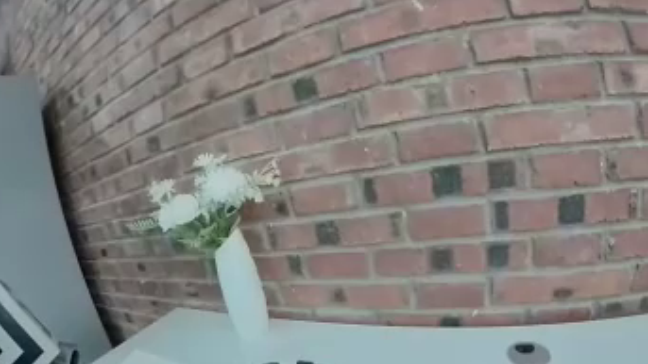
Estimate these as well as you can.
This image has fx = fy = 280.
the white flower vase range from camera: 0.470 meters.
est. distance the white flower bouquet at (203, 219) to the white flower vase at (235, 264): 0.107 meters.
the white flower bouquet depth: 0.402 meters.
